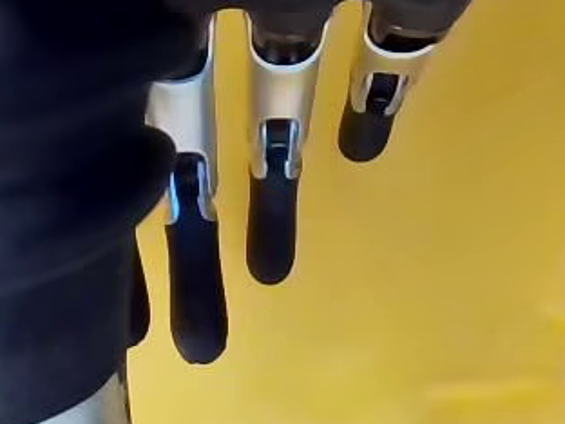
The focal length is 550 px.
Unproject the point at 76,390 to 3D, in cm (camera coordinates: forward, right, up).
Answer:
(5.3, -2.1, -1.9)

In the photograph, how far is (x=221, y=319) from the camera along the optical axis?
0.142m

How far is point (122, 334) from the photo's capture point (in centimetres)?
5.8

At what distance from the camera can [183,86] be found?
121mm

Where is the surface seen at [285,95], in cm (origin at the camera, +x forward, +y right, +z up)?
(13.2, 0.0, 2.6)

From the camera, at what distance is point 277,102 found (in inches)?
5.27

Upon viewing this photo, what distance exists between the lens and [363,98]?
0.489ft

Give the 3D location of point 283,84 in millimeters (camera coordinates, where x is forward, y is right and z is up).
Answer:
(130, 0, 28)

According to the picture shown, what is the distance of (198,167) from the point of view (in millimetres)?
130

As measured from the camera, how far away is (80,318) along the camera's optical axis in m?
0.051

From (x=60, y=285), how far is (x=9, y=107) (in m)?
0.017

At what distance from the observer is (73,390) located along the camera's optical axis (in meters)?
0.053

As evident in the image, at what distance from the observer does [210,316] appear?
139 millimetres
